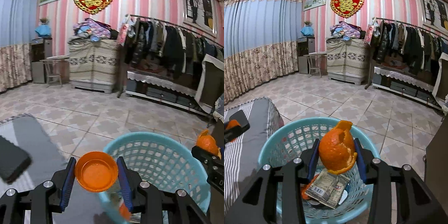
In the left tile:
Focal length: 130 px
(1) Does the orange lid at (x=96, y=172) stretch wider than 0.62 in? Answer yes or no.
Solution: yes
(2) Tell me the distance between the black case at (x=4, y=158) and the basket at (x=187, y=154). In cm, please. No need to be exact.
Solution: Roughly 42 cm.
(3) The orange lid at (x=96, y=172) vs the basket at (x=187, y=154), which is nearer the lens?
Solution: Looks like the orange lid.
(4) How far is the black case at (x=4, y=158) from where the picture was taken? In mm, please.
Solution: Around 211 mm.
